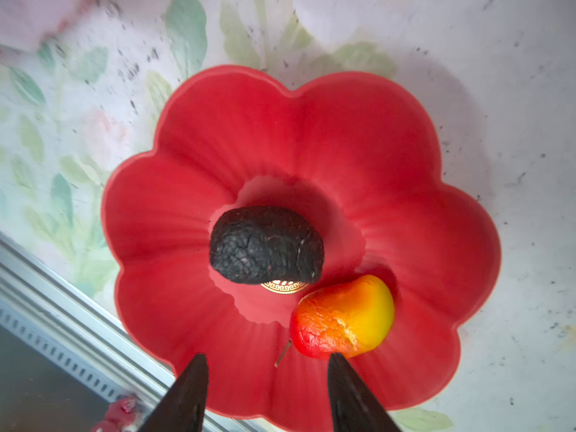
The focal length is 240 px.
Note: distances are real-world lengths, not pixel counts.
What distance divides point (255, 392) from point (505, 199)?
0.770 ft

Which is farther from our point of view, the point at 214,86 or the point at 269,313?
the point at 269,313

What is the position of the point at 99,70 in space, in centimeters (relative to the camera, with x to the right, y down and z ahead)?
(-14.3, -10.3, 17.5)

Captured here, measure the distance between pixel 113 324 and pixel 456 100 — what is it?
1.186 ft

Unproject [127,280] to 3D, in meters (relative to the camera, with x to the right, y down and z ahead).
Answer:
(-0.121, 0.045, 0.171)

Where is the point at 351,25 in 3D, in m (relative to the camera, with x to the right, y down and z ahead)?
(0.038, -0.109, 0.157)

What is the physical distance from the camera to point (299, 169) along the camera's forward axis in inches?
7.09

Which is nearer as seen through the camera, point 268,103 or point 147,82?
point 268,103

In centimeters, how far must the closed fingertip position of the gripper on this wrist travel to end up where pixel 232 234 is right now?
7.8

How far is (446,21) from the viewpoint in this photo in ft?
0.503

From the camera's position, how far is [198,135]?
0.151 meters

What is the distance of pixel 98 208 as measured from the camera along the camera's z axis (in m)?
0.209

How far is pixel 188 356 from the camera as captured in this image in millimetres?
197

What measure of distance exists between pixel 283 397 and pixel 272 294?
8.0 cm

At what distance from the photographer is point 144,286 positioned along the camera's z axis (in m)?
0.182

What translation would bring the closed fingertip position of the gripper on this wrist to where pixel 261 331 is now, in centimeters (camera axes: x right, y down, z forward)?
(-1.8, 4.8, 13.0)

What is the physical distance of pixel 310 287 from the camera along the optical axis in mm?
210

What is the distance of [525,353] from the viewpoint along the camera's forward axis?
211 millimetres

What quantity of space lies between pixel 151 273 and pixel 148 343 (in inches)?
2.14

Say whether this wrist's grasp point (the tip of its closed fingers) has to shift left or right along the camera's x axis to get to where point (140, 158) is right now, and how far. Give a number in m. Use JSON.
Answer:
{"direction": "left", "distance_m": 0.082}

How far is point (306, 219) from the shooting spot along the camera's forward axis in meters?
0.177

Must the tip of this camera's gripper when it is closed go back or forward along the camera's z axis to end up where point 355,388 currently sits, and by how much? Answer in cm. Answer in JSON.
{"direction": "back", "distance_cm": 2.0}

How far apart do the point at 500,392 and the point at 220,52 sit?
0.347 meters

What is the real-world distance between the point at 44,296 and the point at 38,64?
8.79 inches

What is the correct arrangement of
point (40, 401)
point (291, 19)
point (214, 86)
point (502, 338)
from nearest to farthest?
1. point (214, 86)
2. point (291, 19)
3. point (502, 338)
4. point (40, 401)

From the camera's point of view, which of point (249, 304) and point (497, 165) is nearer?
point (497, 165)

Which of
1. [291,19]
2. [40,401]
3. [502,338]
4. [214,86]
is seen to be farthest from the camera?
[40,401]
